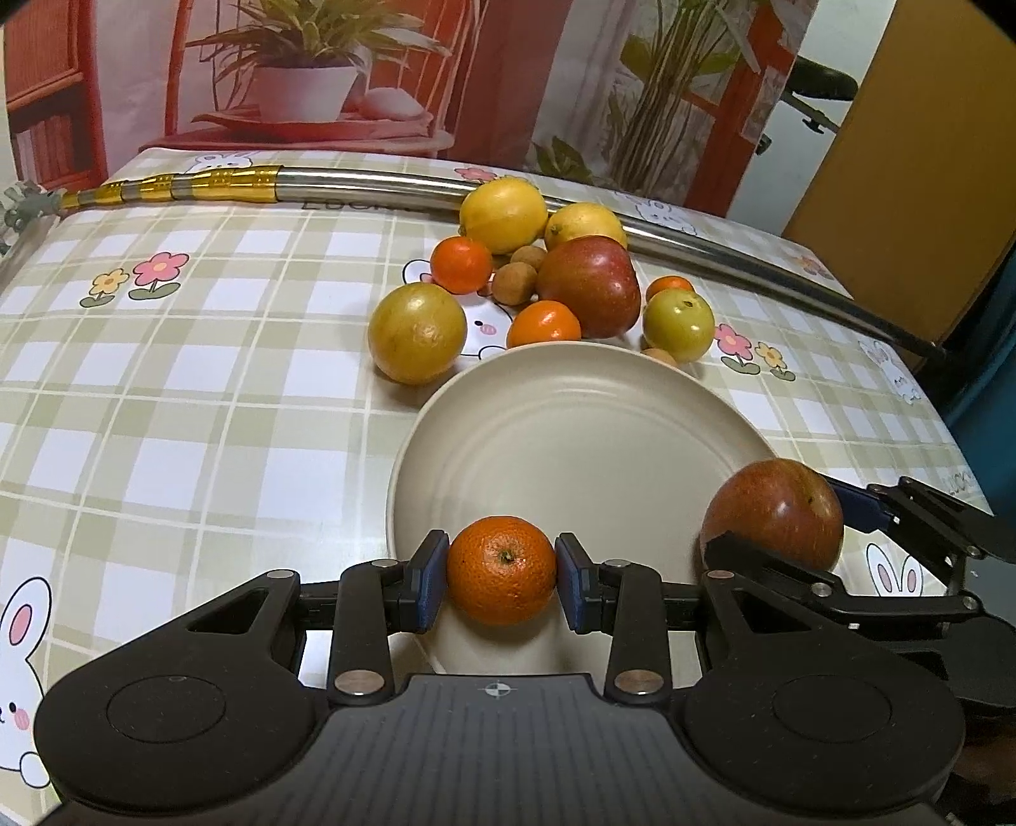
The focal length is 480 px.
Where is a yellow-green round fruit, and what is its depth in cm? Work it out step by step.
Position in the image: (418, 325)
Opposite edges: (384, 373), (448, 293)
Span in the image = sqrt((448 - 384)^2 + (373 - 293)^2) = 102 px
Physical span ≈ 4.7 cm
Distance = focal length * physical span / span in the image = 480 * 4.7 / 102 = 22.1 cm
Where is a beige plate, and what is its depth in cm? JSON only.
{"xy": [597, 443], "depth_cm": 22.6}
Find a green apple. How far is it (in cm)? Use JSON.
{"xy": [679, 322], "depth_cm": 26.2}
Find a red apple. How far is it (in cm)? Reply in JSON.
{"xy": [778, 503], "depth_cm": 15.5}
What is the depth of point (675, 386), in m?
0.240
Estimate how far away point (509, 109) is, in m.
0.559
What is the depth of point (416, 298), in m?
0.206
